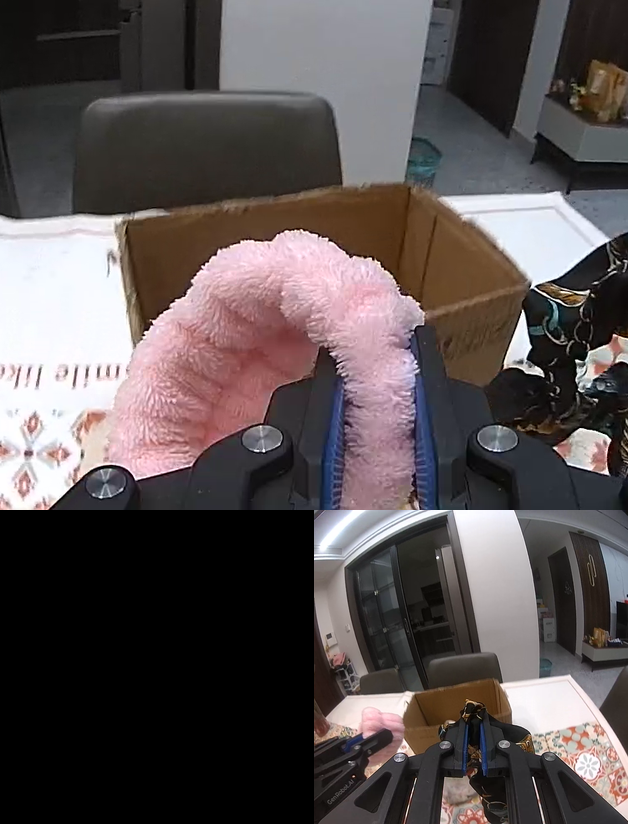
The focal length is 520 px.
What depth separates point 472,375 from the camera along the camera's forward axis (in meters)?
0.323

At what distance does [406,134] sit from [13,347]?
1.356m

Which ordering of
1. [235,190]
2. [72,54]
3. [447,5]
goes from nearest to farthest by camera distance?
[235,190]
[72,54]
[447,5]

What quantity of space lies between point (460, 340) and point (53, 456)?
12.22 inches

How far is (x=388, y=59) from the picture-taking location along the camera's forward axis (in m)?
1.395

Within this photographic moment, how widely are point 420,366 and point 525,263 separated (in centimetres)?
52.7

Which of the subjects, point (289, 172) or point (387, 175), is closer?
point (289, 172)

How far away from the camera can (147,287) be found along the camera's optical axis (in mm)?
361

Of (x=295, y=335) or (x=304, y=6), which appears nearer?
(x=295, y=335)

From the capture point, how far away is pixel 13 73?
111.82 inches

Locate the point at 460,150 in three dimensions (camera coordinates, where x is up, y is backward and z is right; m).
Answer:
(0.560, -2.659, 0.792)

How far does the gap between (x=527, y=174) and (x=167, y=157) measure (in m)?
2.264

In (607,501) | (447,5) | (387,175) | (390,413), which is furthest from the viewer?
(447,5)

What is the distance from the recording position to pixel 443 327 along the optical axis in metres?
0.279

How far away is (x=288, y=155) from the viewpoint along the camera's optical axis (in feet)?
2.288

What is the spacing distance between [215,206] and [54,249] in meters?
0.304

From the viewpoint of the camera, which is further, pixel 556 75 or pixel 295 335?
pixel 556 75

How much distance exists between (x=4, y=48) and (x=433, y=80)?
10.004ft

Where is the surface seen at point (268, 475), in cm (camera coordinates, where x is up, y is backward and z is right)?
(-3.6, -7.8, -0.8)

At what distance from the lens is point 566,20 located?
216.9cm

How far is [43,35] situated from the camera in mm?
2759

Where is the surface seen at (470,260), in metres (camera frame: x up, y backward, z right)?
(-0.005, -0.354, 0.111)

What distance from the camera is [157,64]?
146.1 cm
